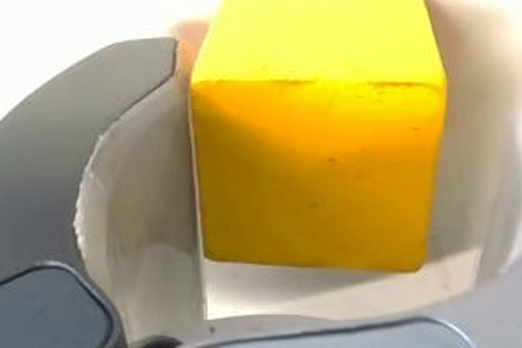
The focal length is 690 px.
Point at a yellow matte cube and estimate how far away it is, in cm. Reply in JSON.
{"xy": [319, 81], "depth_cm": 10.5}
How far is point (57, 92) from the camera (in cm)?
10.2
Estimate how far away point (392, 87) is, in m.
0.103
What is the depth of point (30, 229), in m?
0.079
